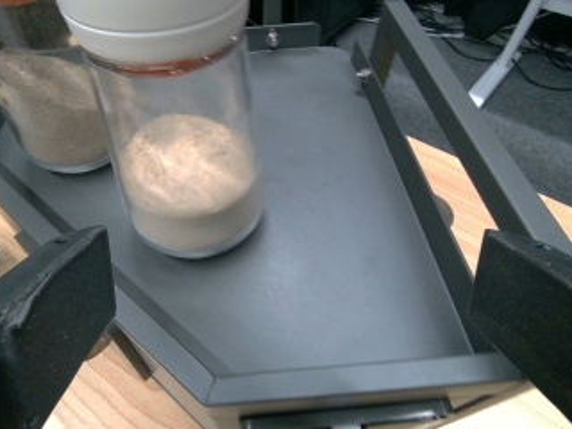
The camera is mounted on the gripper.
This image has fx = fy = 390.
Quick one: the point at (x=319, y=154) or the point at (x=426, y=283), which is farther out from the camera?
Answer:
The point at (x=319, y=154)
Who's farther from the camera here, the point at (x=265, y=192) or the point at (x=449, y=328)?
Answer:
The point at (x=265, y=192)
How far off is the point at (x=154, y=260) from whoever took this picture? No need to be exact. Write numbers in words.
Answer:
Twenty-one centimetres
